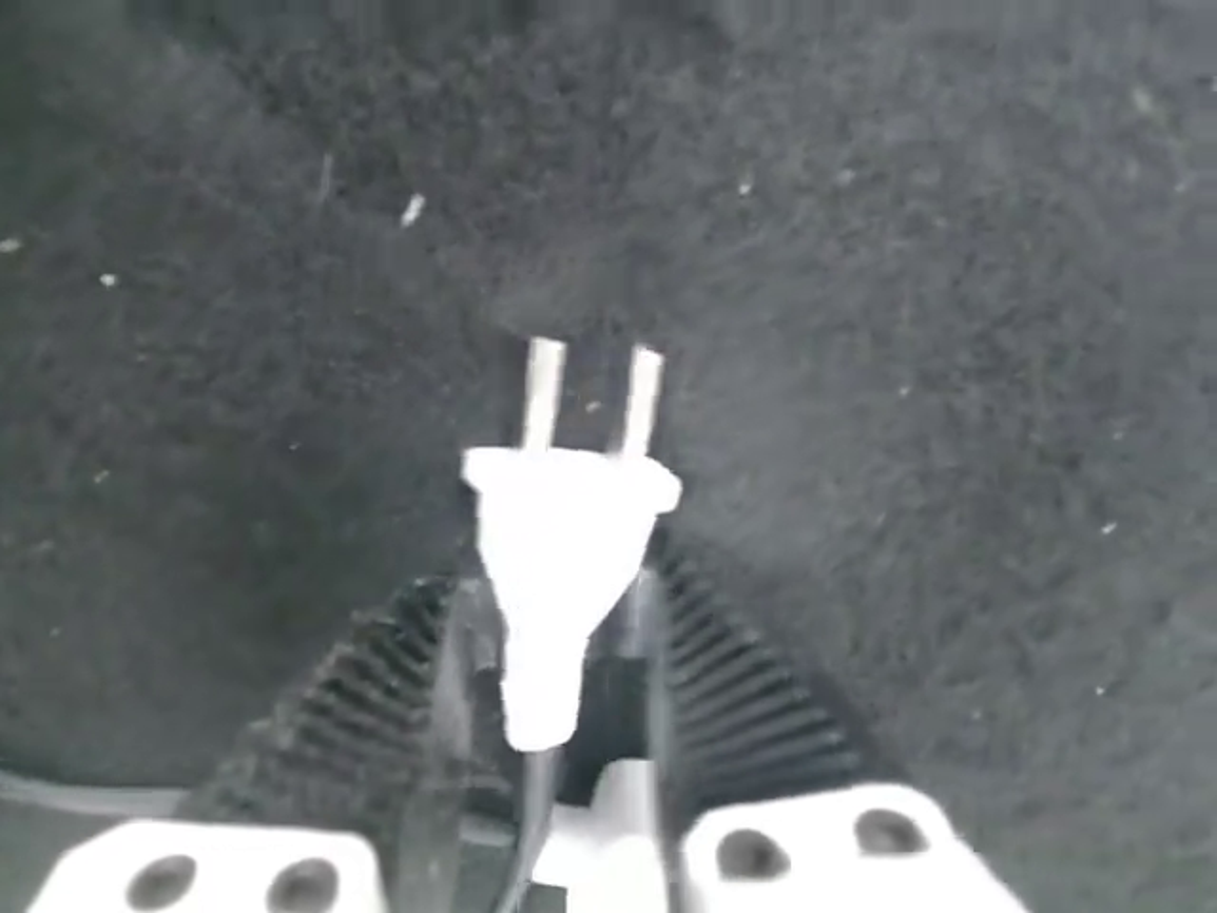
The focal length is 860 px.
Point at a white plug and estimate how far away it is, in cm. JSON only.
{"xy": [563, 514], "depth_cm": 10.8}
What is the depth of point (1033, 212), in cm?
9.8
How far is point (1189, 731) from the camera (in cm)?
13.0
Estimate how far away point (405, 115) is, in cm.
9.4
